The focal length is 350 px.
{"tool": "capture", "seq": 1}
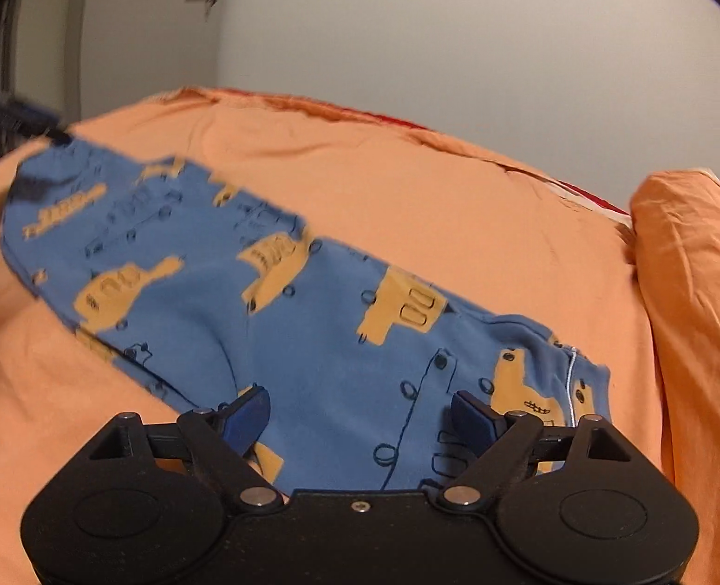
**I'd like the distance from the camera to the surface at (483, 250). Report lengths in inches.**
12.0 in

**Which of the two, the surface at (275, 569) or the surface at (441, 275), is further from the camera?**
the surface at (441, 275)

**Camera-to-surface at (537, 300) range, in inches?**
10.4 in

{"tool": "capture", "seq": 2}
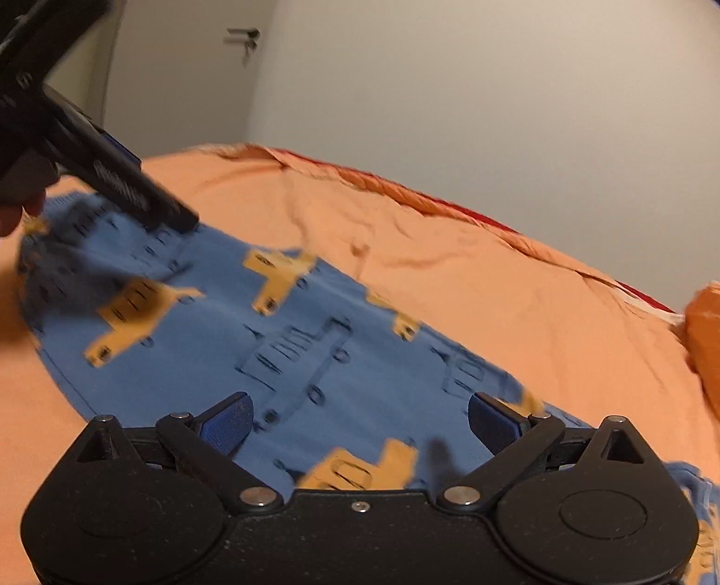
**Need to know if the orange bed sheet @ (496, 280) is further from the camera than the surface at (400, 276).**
yep

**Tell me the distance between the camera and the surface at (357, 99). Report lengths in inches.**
54.9 in

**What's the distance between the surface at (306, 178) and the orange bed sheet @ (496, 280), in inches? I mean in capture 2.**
15.1 in

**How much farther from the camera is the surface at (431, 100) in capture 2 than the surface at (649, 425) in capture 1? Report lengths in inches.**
44.7 in

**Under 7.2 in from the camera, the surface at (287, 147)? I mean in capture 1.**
nope

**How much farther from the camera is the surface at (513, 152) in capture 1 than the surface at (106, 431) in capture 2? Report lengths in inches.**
50.1 in

